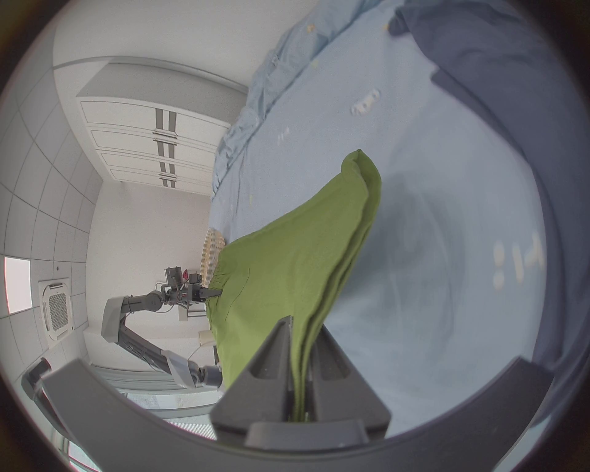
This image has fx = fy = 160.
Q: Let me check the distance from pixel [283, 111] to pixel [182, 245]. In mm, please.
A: 3487
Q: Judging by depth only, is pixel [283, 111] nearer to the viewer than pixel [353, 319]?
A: no
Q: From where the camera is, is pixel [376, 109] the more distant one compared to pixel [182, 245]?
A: no
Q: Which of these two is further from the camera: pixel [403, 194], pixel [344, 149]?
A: pixel [344, 149]
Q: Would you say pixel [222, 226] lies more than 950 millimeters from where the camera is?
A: no
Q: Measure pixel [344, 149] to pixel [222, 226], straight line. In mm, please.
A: 698
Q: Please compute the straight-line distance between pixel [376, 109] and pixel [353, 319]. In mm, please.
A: 258
